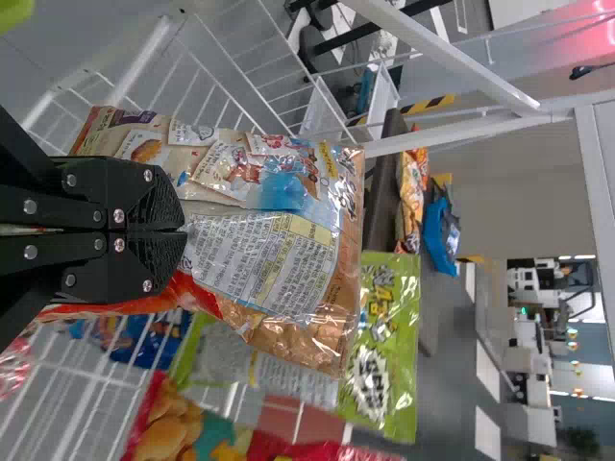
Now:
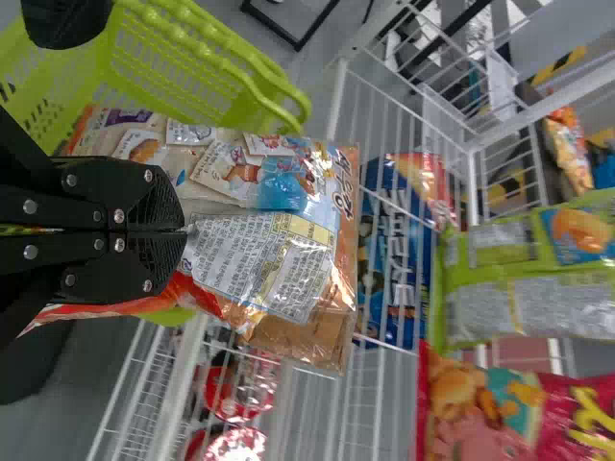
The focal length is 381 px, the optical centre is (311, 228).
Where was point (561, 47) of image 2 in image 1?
[438, 89]
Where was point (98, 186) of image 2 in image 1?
on the gripper
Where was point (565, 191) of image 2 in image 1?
[397, 220]
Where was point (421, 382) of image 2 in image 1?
[137, 423]
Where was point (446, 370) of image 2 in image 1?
[165, 416]
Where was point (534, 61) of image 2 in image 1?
[417, 92]
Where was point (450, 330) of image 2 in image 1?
[193, 366]
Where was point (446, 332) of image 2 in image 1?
[190, 367]
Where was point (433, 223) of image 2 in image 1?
hidden
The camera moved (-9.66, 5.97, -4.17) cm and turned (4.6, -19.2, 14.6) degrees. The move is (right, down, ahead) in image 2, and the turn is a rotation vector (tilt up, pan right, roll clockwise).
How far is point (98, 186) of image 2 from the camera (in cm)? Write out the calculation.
In image 1: it moves with the camera, so can't triangulate
Depth by eye ≈ 12.0 cm
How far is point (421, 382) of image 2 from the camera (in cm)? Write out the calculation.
In image 1: (137, 423)
Lens distortion: small
Without the rotation = (137, 423) rotated by (-4.6, 19.2, -14.6) degrees = (325, 469)
Disparity in x = 325 - 421 = -96 px
Pixels from centre = 325 - 311 = 14 px
Depth = (focal length * move right - pixels from centre * move ahead) / disparity = (381 * (-9.66) - 14 * (-4.17)) / (-96) = (-3680.46 - (-58.38)) / (-96) = -3622.08 / (-96) = 37.7 cm
